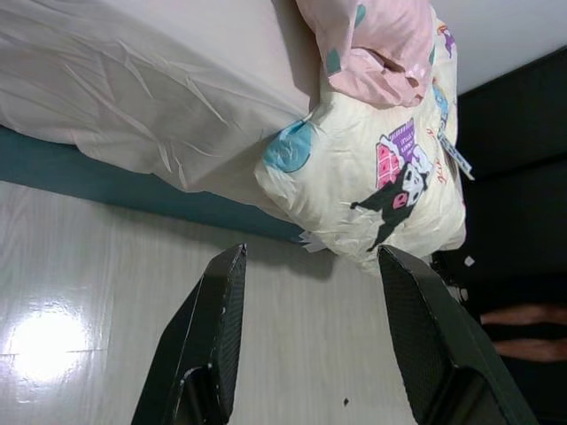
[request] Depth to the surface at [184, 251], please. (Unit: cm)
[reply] 83.2 cm
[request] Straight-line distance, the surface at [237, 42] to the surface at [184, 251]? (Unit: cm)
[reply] 52.7 cm
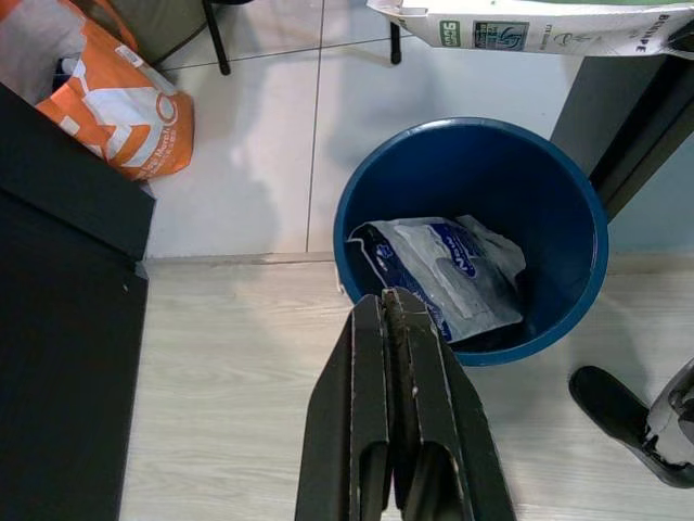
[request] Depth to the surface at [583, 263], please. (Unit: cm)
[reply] 50.1 cm
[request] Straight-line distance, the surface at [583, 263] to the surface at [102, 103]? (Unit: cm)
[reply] 79.6 cm
